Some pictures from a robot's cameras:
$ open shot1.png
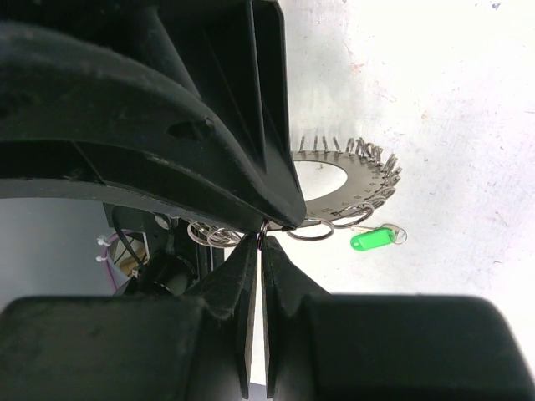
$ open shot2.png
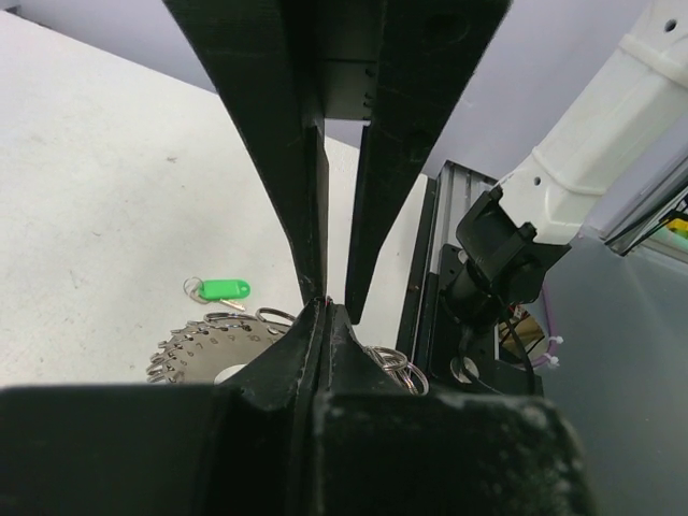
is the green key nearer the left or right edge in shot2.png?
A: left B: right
A
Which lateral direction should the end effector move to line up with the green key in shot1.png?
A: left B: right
B
